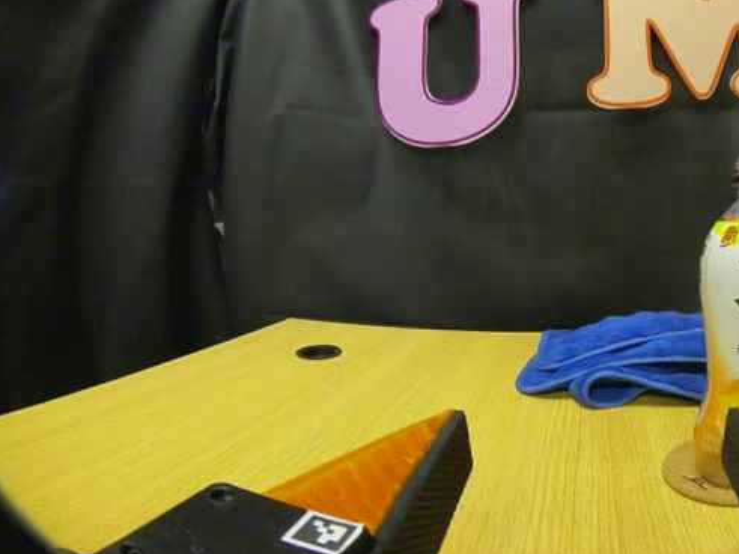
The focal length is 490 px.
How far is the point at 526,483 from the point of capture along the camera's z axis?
0.282 meters

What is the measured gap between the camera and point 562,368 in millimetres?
421

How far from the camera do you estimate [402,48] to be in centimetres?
80.8

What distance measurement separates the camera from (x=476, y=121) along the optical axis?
75.0cm

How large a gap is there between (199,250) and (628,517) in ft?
2.881

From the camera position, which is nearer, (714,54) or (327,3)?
(714,54)

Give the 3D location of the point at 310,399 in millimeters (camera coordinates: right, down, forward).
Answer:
(-69, 137, 478)

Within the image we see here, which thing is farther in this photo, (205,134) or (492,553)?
(205,134)

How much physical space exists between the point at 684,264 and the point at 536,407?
42.5cm

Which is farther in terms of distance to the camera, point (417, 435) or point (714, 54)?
point (714, 54)

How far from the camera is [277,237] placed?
961 millimetres

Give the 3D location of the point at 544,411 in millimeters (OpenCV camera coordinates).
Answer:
(138, 135, 383)

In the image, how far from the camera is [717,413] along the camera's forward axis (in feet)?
0.670

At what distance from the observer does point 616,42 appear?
1.982ft

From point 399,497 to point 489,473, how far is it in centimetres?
22.6

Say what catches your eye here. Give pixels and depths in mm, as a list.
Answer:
- wooden table [237, 410]: 456 mm

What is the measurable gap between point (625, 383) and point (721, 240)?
24.2 cm

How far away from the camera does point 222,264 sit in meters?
1.006
